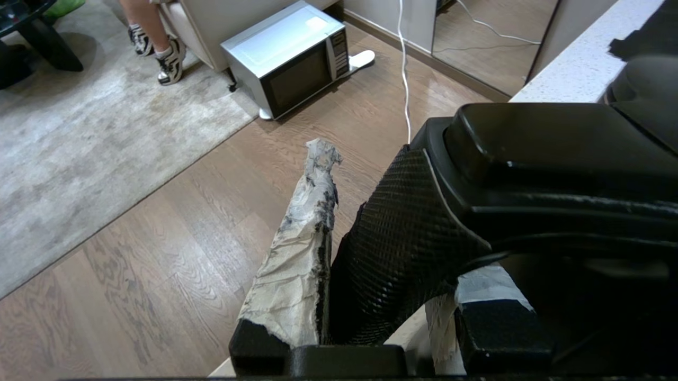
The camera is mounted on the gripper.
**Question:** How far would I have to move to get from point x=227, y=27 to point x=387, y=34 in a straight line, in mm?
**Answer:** 846

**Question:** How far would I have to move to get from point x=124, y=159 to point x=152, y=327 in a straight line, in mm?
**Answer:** 919

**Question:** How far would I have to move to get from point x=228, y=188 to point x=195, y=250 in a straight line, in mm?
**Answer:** 311

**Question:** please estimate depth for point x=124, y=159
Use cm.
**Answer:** 174.5

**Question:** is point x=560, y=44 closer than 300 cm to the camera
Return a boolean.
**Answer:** true

